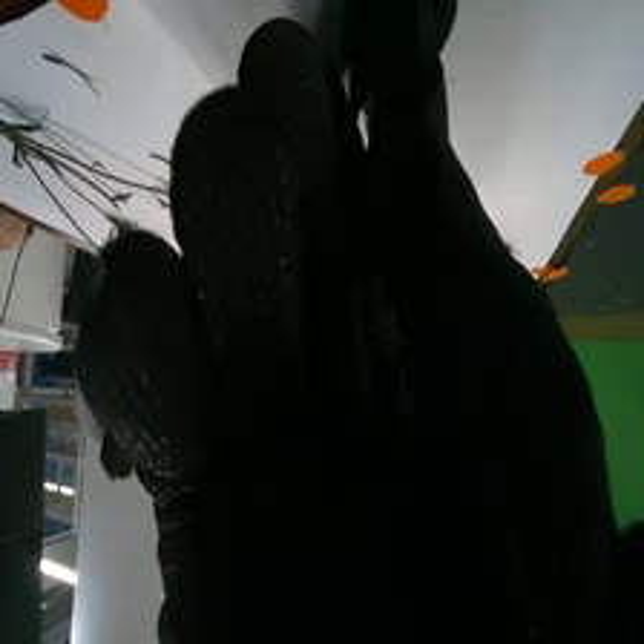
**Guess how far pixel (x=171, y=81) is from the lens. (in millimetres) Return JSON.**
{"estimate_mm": 116}

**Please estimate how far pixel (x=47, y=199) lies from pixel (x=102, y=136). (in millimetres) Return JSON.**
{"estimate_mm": 79}

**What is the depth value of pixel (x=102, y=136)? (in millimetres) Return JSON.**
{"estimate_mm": 141}

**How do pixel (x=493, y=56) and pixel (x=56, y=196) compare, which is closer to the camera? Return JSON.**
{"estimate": "pixel (x=493, y=56)"}

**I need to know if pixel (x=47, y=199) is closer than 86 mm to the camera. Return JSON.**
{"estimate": false}

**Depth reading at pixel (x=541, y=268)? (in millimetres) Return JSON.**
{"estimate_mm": 239}

